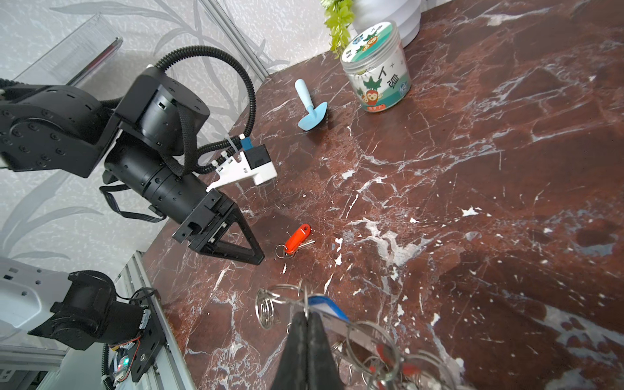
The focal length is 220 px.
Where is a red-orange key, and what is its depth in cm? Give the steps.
Position in the image: (302, 233)
Edge pixels: (285, 253), (308, 225)
Apparent size = √((308 - 285)² + (253 - 225)²) = 36 px
Physical size ≈ 5.1 cm
Distance = focal length × physical size / apparent size = 220 × 5.1 / 36 = 31.2 cm
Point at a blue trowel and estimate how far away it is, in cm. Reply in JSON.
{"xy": [300, 87], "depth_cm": 51.8}
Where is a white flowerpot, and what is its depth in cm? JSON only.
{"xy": [397, 12], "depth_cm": 35.8}
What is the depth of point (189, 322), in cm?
36.7
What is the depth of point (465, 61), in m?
0.31
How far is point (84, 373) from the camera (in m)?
0.47
